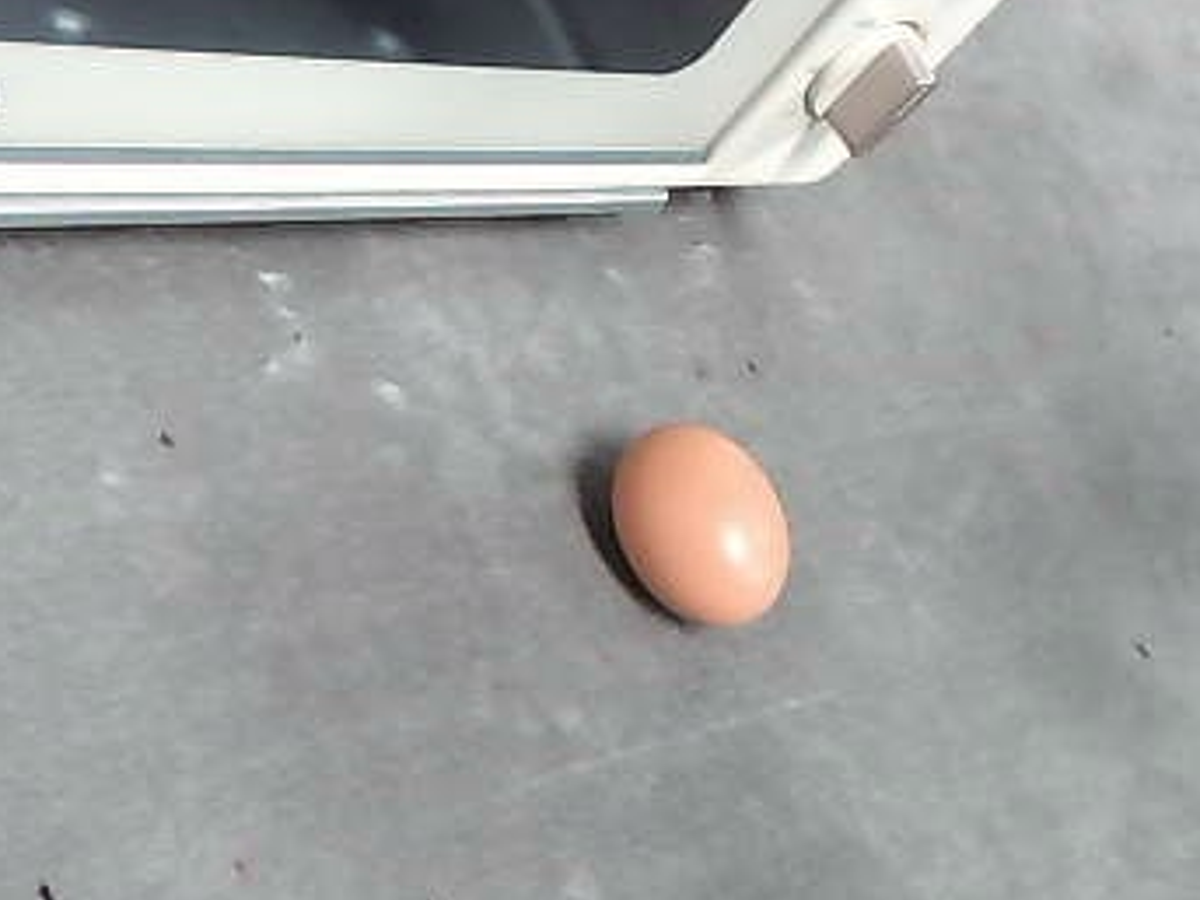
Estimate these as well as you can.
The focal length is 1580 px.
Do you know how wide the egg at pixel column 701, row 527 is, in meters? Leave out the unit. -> 0.058
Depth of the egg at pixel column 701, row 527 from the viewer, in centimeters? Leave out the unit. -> 42.9
